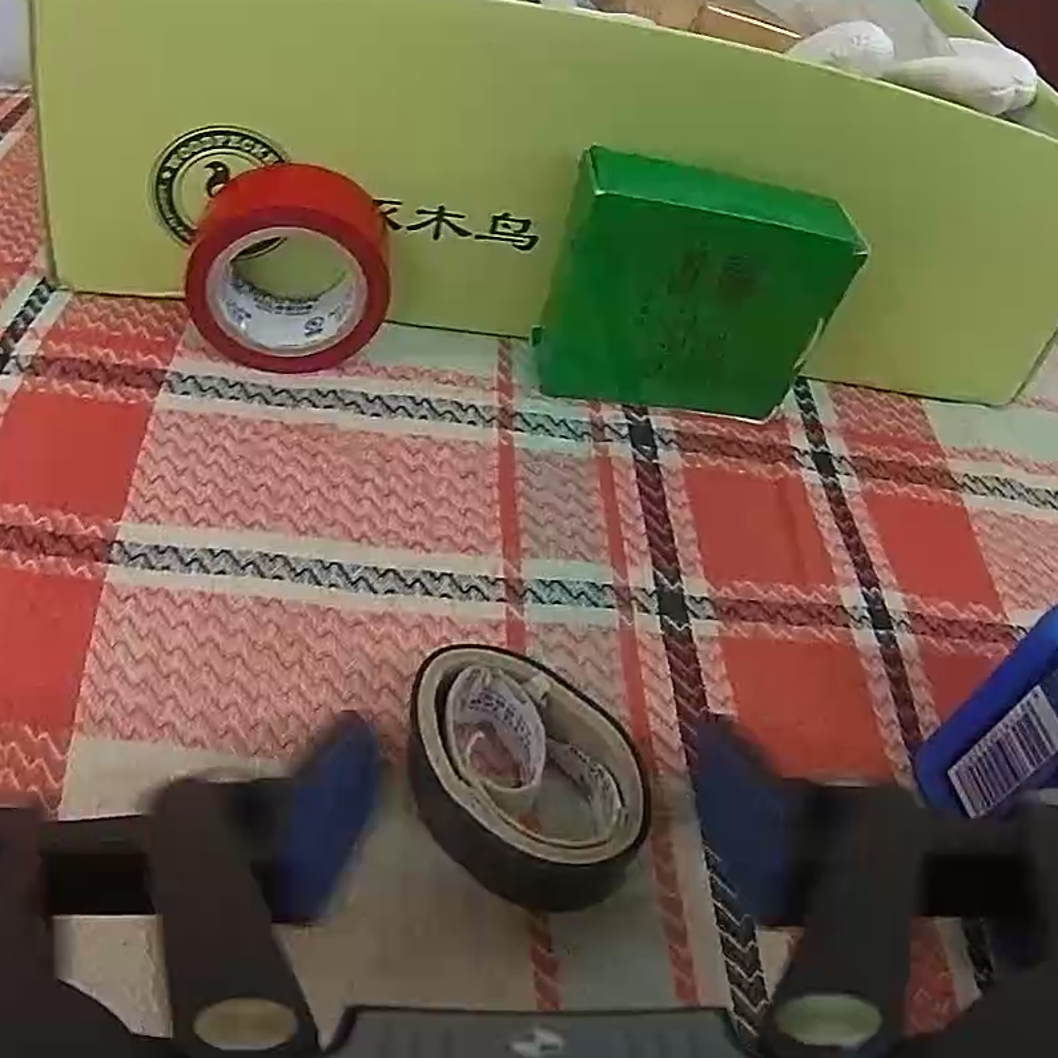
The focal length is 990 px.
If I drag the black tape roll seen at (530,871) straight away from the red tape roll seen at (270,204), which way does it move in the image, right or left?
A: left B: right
B
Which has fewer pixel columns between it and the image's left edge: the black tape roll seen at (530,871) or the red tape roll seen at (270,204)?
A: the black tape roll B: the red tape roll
B
